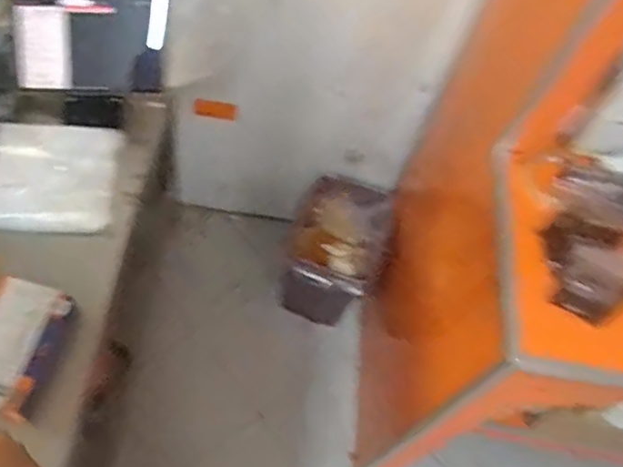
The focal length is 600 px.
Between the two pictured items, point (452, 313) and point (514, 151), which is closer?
point (514, 151)

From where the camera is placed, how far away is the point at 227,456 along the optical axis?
1.555 m

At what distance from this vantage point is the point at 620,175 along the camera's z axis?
100.2 cm

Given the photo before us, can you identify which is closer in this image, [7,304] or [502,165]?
[7,304]

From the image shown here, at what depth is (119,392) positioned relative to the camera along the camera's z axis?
1.560 m

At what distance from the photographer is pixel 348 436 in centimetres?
158.9

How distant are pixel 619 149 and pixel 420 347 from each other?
2.861 feet

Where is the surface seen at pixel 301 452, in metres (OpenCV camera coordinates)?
(-0.033, 0.575, 1.562)

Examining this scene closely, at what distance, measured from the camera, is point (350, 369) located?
164.7 cm

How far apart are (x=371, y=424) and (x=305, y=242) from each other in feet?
1.778

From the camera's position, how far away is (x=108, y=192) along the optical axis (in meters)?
0.930

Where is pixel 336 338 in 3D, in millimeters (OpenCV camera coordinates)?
(56, 288, 1662)

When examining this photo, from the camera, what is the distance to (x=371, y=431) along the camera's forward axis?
171.7 cm

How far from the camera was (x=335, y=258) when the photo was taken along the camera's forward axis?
1563 millimetres

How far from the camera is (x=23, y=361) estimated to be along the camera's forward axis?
71.8 cm

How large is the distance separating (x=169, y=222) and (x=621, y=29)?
115.8 centimetres

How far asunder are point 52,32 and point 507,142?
722 mm

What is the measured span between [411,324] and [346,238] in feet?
1.152

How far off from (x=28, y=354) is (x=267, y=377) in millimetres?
972

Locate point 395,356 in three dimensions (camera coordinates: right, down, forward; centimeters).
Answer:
(21.6, 34.9, 175.5)

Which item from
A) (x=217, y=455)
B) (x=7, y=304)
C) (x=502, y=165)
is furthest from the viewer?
(x=217, y=455)

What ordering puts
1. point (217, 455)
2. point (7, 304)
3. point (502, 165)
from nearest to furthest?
1. point (7, 304)
2. point (502, 165)
3. point (217, 455)
